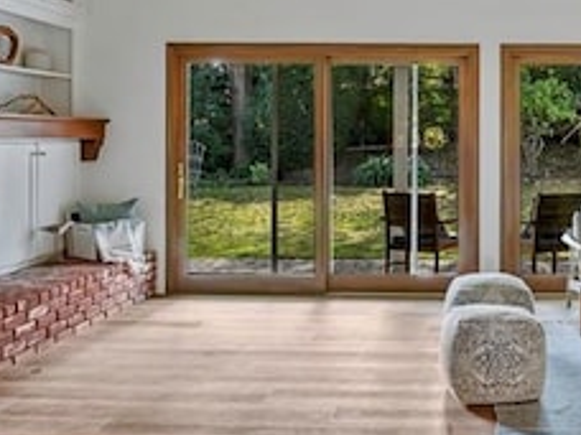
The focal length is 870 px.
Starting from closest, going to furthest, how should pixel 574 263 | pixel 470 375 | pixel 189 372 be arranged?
1. pixel 470 375
2. pixel 189 372
3. pixel 574 263

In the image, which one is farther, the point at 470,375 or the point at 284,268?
the point at 284,268

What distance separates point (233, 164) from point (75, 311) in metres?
1.80

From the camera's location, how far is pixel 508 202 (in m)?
6.74

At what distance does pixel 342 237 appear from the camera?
7078 mm

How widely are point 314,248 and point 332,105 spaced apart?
1.15 metres

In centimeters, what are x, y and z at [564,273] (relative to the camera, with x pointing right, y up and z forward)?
(219, -46, 676)

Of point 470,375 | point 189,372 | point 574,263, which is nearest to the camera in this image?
point 470,375

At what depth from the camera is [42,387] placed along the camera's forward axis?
4.69 meters

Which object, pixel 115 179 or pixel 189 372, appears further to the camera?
pixel 115 179

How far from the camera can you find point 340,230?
707 cm

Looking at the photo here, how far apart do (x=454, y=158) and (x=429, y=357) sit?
90.3 inches

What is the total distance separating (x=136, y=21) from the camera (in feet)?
23.4

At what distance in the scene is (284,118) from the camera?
7.02 meters

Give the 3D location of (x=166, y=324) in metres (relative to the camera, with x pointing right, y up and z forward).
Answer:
(-0.78, -0.70, 6.13)

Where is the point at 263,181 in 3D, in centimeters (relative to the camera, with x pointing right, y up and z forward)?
(-18, 29, 708)

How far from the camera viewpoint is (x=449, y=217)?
22.6 ft

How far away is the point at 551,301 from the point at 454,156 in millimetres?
1368

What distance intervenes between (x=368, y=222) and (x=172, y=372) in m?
2.59

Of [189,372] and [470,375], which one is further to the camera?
[189,372]

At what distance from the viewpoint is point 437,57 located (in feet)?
22.2

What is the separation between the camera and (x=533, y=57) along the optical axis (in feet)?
21.7

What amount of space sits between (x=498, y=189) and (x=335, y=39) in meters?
1.75
